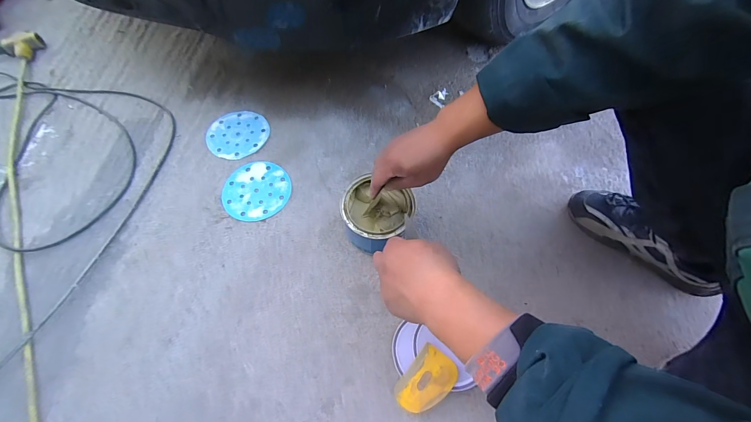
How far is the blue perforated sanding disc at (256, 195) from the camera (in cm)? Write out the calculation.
Edge pixels: (221, 192), (291, 192)
True size: about 15.1 cm
Apparent size = 291 - 221 = 70 px
Focal length: about 320 px
Distance = focal length * true size / apparent size = 320 * 15.1 / 70 = 69.0 cm
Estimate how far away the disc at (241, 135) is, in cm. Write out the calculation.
Edge pixels: (205, 134), (270, 134)
True size: about 15.2 cm
Apparent size = 270 - 205 = 65 px
Distance = focal length * true size / apparent size = 320 * 15.2 / 65 = 74.8 cm
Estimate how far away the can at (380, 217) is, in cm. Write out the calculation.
Edge pixels: (385, 187), (362, 251)
True size: about 12.9 cm
Apparent size = sqrt((385 - 362)^2 + (251 - 187)^2) = 68 px
Distance = focal length * true size / apparent size = 320 * 12.9 / 68 = 60.7 cm
